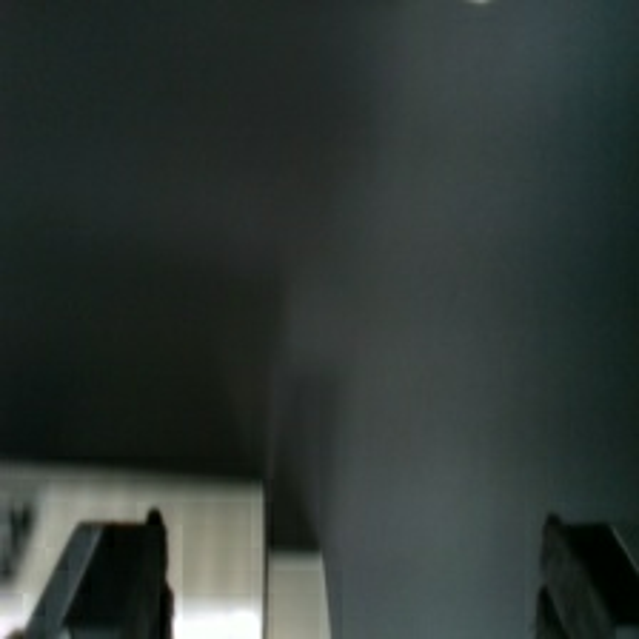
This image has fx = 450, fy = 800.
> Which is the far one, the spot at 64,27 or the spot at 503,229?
the spot at 503,229
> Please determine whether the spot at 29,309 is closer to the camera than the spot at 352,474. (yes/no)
yes
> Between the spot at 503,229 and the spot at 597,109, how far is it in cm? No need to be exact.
approximately 4 centimeters
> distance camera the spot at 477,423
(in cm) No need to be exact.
approximately 17 centimeters
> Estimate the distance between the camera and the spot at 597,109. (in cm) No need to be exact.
approximately 14 centimeters
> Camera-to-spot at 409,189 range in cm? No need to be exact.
approximately 14 centimeters
